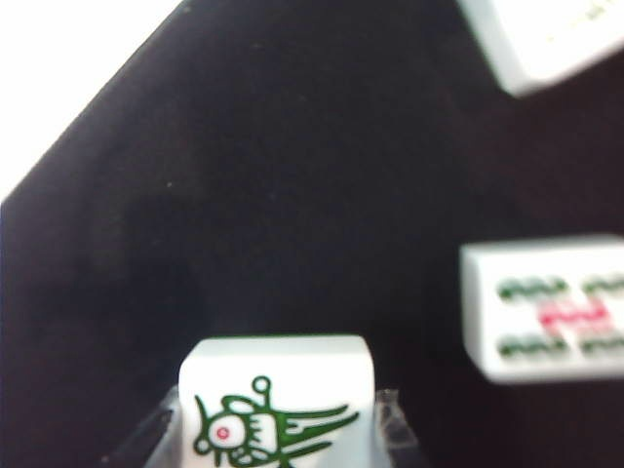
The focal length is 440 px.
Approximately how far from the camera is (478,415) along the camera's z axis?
0.456 feet

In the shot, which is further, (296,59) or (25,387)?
(25,387)

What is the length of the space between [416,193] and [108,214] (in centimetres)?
9.1

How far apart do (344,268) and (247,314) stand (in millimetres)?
33

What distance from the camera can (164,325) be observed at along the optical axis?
138 millimetres

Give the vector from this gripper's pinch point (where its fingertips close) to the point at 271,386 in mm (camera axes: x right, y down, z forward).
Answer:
(-2, -4, 5)

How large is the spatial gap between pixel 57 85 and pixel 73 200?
1.32 inches

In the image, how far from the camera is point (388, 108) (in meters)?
0.125

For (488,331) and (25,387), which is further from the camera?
(25,387)

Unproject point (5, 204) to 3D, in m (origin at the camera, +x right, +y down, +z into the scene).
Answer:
(-0.095, -0.009, 0.133)

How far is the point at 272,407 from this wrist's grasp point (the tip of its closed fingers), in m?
0.004

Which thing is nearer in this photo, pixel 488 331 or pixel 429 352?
pixel 488 331

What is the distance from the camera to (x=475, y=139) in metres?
0.125

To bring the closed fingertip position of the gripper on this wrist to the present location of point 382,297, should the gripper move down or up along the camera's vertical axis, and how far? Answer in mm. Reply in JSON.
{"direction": "up", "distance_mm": 19}

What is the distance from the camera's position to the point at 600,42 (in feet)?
0.328

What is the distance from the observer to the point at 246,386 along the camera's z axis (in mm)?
99

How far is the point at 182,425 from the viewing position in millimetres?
91

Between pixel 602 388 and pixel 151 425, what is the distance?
0.130 m

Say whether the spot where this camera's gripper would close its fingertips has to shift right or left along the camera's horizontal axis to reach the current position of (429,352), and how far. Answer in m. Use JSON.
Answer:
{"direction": "right", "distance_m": 0.043}

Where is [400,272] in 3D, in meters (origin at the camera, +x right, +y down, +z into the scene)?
(0.024, 0.011, 0.132)

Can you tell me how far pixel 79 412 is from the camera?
14.4cm

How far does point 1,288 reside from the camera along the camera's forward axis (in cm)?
13.8

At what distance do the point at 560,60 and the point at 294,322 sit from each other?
3.85 inches

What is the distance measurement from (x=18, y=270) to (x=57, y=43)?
0.069 meters

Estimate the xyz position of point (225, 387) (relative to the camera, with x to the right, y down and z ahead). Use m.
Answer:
(-0.021, 0.034, 0.099)
